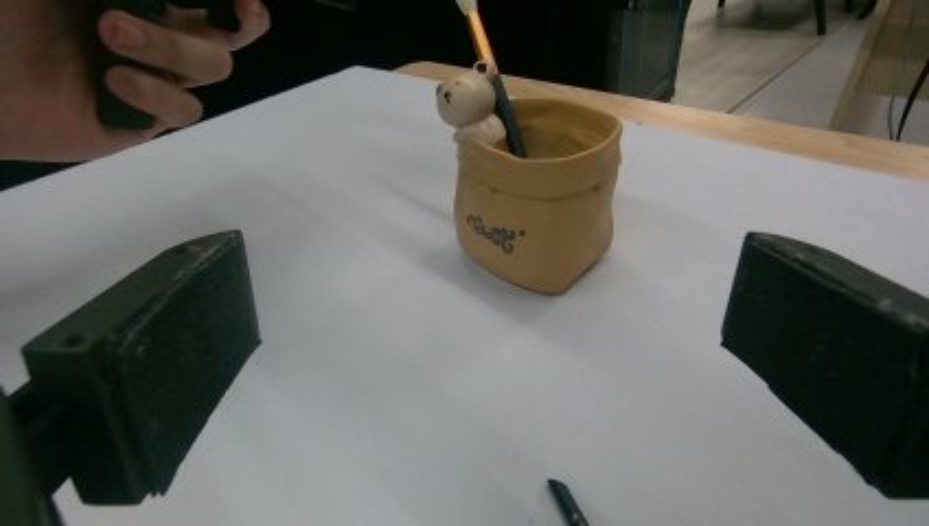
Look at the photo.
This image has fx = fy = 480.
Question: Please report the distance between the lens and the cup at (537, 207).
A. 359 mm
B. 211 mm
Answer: B.

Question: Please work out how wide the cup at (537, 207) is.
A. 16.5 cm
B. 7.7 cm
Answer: B.

